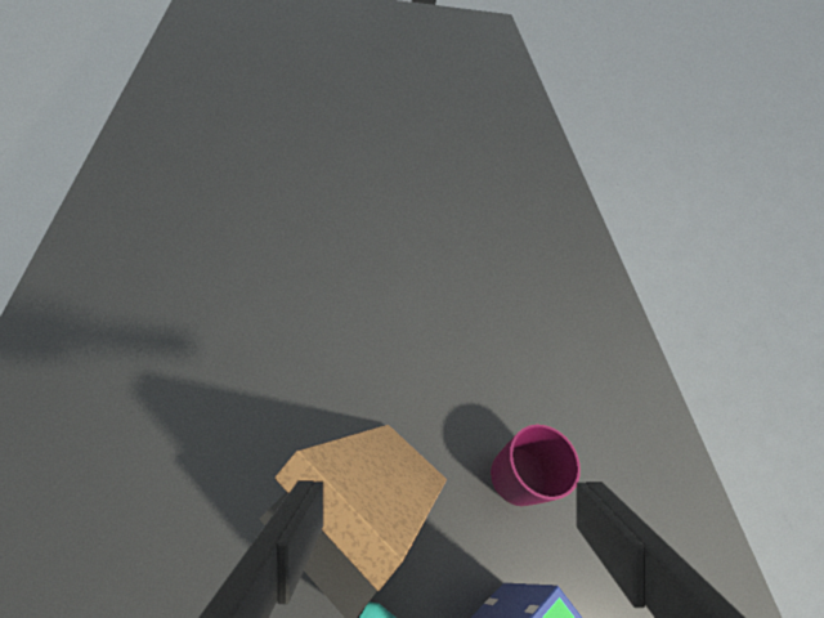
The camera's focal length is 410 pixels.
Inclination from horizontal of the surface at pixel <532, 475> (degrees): 0
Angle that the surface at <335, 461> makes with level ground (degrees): 62
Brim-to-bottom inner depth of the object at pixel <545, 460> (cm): 5
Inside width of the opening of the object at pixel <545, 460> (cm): 5
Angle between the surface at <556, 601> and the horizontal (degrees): 1
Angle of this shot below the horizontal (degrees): 56
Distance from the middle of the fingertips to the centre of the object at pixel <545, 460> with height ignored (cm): 11
